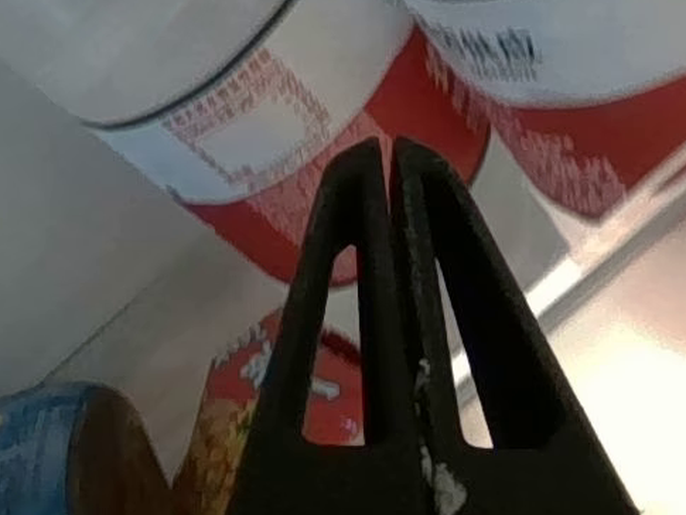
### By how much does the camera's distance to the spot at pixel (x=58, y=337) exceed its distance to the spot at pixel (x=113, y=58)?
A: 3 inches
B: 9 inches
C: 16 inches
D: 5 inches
D

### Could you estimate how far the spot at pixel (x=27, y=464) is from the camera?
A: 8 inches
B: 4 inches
A

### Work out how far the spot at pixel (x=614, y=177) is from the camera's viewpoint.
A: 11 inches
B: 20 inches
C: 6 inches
C

